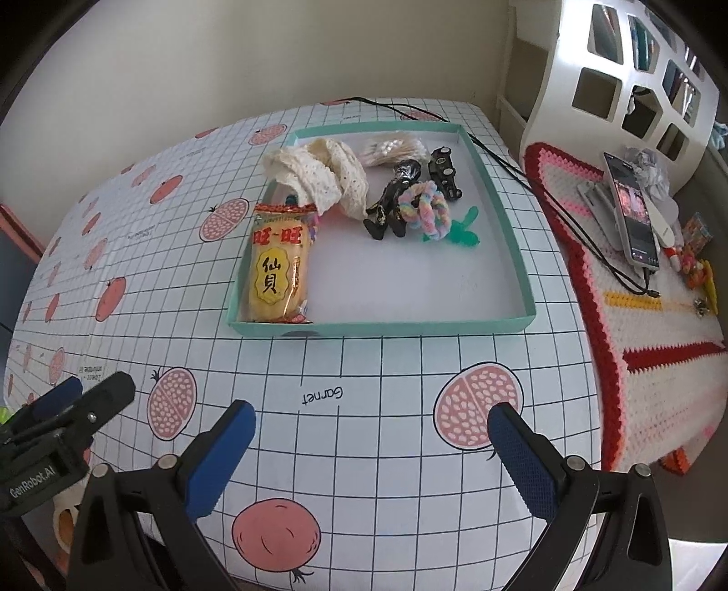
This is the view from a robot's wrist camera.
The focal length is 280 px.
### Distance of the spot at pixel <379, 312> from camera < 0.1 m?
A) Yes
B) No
B

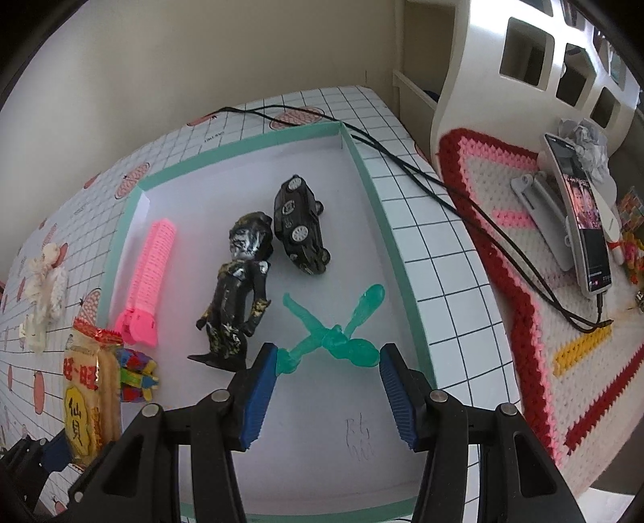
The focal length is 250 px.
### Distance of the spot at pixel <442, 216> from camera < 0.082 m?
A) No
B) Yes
A

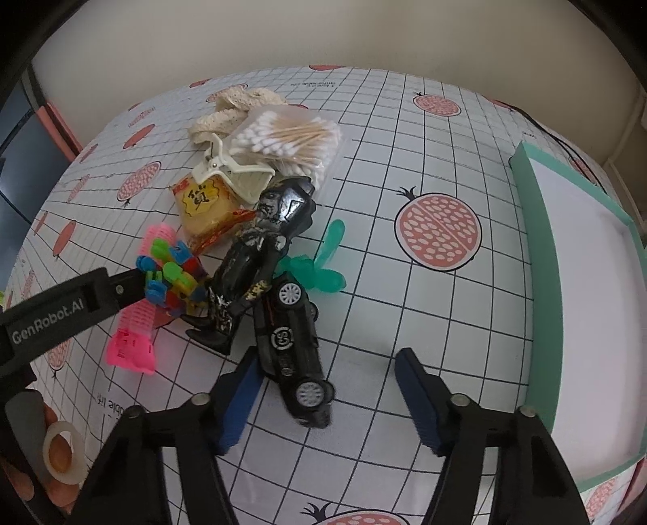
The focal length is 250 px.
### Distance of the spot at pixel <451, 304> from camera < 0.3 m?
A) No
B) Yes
B

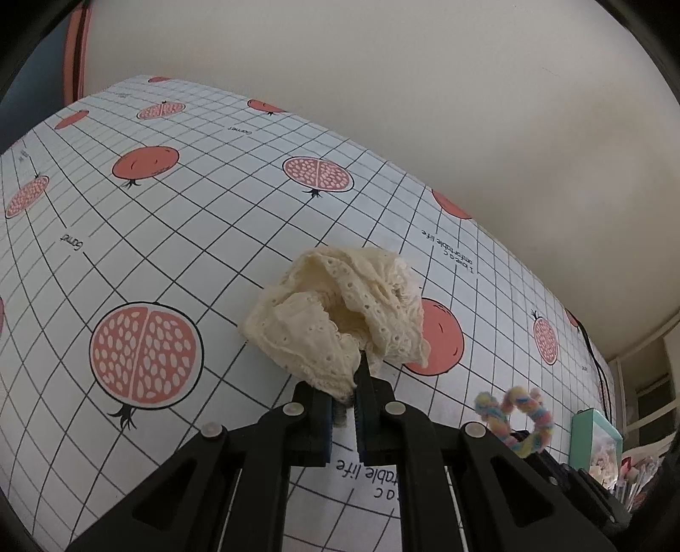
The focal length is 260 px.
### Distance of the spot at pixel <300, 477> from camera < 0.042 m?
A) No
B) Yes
A

